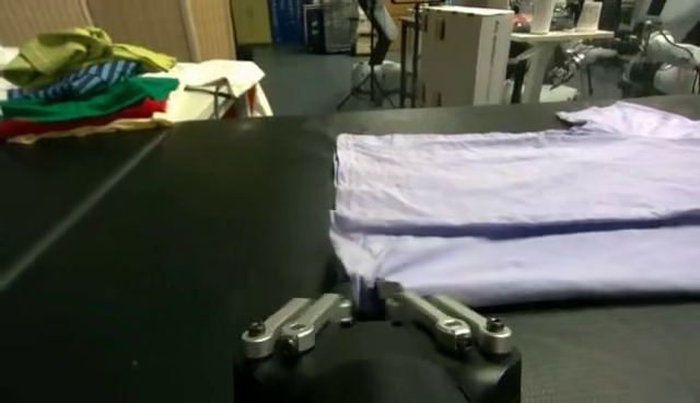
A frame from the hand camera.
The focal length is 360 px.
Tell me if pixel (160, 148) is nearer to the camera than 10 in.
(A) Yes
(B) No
(B)
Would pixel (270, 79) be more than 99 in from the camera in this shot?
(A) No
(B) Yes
(B)
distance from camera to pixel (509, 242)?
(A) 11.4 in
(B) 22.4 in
(A)
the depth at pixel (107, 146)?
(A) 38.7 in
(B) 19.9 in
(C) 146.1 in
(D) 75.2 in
(B)
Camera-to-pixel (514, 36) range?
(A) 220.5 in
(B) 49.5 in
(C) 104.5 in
(B)
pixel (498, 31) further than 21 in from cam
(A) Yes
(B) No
(A)
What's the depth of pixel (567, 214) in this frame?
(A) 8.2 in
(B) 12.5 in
(B)
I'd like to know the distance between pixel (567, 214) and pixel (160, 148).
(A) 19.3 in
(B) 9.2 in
(A)
